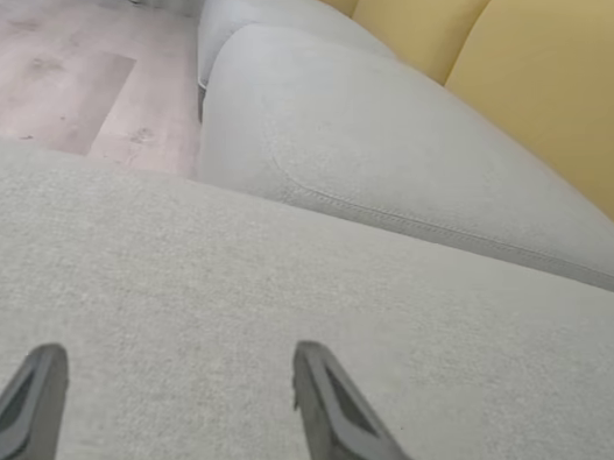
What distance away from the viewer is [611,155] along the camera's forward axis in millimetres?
1054

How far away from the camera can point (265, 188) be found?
691mm

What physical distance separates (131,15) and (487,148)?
8.430ft

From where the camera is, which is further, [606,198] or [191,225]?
[606,198]

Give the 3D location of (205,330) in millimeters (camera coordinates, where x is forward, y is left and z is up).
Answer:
(270, 48, -48)

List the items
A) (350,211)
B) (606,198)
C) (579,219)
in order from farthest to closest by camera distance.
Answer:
(606,198)
(579,219)
(350,211)

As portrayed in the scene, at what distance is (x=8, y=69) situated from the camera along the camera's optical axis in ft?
5.493

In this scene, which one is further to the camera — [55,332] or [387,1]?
[387,1]

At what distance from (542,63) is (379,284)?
1.102 metres

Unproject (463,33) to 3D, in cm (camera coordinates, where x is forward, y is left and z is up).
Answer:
(174.2, -40.3, 52.2)

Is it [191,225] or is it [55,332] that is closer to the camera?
[55,332]

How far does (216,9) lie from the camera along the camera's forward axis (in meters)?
2.115

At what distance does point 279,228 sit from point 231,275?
0.097m

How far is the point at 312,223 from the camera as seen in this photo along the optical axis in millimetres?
450

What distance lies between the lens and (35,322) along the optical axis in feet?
0.758

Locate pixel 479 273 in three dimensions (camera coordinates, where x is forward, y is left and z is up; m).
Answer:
(0.459, -0.125, -0.034)

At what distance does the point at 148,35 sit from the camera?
273.4cm

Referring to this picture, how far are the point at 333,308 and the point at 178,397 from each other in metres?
0.126

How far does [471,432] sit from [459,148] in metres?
0.639

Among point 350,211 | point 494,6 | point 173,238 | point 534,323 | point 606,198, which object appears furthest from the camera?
point 494,6

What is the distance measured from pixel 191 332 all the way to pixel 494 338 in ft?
0.631

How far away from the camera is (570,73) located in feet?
4.040

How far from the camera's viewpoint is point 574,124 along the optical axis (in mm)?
1168
